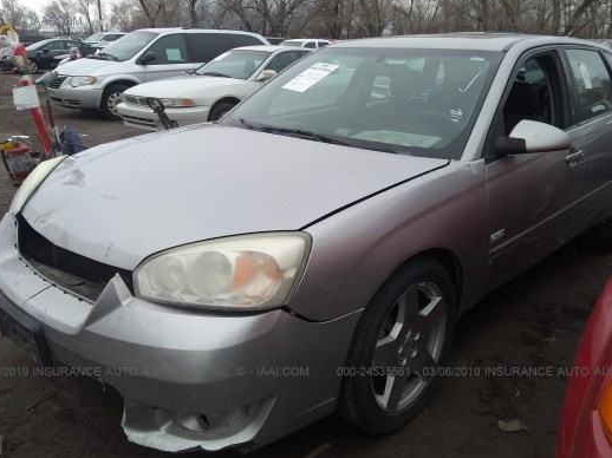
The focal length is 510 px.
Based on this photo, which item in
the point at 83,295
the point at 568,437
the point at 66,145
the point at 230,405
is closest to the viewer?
the point at 568,437

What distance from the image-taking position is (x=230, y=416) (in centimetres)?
167

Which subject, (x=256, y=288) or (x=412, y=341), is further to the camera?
(x=412, y=341)

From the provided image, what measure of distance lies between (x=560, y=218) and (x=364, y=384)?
186cm

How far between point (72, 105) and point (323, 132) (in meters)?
9.38

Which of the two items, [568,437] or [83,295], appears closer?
[568,437]

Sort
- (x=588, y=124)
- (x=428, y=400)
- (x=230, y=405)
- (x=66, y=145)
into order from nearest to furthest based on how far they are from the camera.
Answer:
1. (x=230, y=405)
2. (x=428, y=400)
3. (x=588, y=124)
4. (x=66, y=145)

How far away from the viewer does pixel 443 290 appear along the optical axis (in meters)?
2.24

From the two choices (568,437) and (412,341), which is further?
(412,341)

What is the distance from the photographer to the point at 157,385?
1606mm

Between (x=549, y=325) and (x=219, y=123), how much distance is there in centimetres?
237

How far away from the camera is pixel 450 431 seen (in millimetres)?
2193

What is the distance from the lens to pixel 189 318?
160 cm

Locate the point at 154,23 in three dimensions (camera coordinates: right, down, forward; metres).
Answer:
(-15.18, -20.69, 52.00)

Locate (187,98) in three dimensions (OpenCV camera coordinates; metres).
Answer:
(-1.68, -1.86, 7.36)

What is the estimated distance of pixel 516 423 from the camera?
2.25 m

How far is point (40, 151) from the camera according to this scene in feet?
22.8

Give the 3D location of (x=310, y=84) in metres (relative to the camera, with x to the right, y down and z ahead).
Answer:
(0.03, -0.90, 3.16)

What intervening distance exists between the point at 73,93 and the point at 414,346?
395 inches

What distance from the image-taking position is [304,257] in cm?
166

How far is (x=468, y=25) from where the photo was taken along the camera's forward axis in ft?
128

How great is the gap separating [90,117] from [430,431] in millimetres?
10881

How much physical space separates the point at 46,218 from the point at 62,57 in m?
25.1
